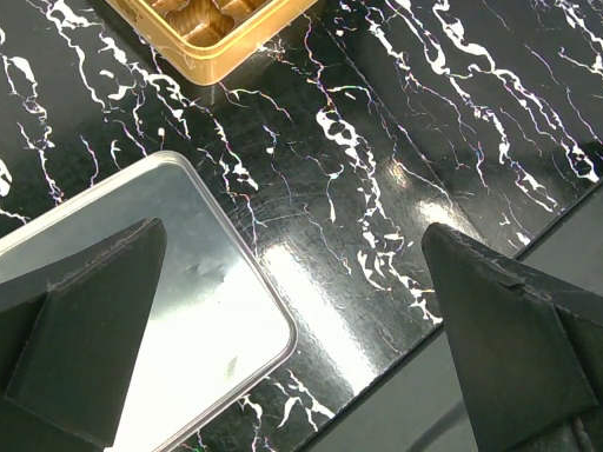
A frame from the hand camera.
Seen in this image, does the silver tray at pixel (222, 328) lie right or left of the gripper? left
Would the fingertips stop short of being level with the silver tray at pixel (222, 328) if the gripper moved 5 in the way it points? No.
